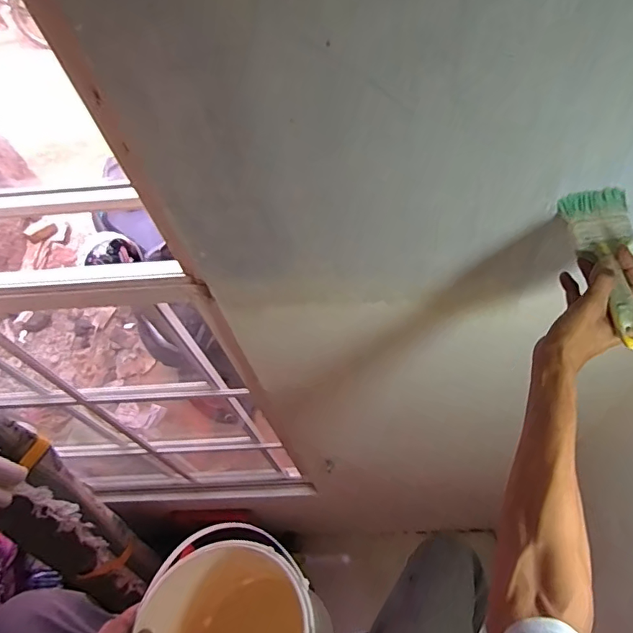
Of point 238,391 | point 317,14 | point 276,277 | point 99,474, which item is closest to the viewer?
point 317,14

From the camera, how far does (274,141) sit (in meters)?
0.506

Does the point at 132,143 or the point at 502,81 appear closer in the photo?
the point at 502,81

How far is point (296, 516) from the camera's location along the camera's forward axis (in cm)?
167.8

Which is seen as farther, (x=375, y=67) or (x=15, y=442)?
(x=15, y=442)

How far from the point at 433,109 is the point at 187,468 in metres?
1.521

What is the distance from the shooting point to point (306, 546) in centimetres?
217.4

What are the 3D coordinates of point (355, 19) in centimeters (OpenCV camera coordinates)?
(3.3, -23.5, 41.1)

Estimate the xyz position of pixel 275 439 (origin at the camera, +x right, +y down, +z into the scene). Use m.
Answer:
(-0.111, 0.345, 1.317)

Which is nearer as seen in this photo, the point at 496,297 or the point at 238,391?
the point at 496,297

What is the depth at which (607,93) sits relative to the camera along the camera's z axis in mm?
442

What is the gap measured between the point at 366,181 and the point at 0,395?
104.4 cm

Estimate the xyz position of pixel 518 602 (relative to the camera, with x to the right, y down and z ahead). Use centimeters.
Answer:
(16.1, 22.7, 34.4)

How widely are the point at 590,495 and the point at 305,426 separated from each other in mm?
704

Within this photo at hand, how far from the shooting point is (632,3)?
0.385 m

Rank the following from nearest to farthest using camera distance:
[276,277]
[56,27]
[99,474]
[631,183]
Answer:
[56,27], [631,183], [276,277], [99,474]

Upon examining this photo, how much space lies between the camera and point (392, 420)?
1.203 metres

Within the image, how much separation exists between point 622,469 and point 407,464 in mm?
524

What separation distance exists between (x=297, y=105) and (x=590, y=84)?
0.265 meters

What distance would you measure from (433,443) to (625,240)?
792 mm

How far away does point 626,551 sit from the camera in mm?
812

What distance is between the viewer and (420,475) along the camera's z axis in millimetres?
1208

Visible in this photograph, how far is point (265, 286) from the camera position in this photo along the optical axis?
698 mm
